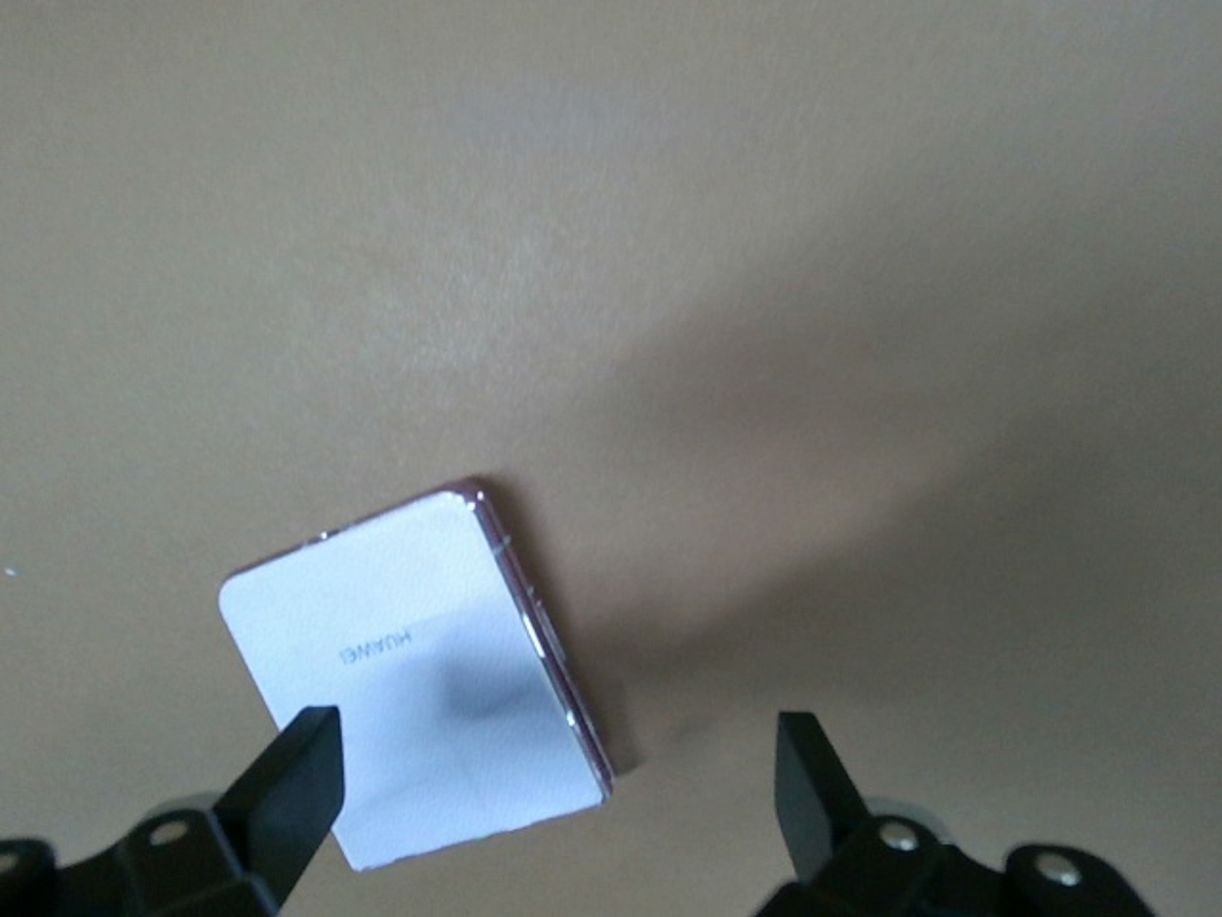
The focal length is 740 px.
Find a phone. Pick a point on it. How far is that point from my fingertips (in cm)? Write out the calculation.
Where the fingertips would meet: at (567, 730), depth ≈ 16.4 cm
Phone: at (405, 619), depth ≈ 18.2 cm
Ahead = object depth - fingertip depth = 18.2 - 16.4 = 1.8 cm
Right of the fingertips ≈ -4.1 cm
Down from the fingertips ≈ -2.1 cm
Straight-line distance = sqrt(ahead^2 + right^2 + down^2) = sqrt(1.8^2 + (-4.1)^2 + (-2.1)^2) = 4.9 cm
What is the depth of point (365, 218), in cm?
18.2
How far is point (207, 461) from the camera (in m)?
0.198
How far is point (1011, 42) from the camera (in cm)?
15.8
